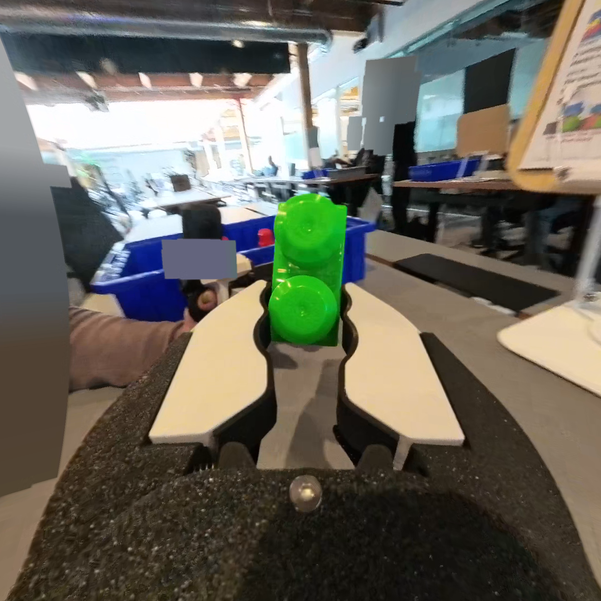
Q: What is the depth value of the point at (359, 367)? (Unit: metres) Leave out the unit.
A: 0.078
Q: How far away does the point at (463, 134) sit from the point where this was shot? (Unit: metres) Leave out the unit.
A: 1.704
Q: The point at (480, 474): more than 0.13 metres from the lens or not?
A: no
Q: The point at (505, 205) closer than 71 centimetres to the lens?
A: no
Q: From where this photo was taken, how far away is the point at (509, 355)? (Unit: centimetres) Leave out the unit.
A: 28.2
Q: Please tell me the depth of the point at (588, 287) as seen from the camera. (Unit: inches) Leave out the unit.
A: 12.6
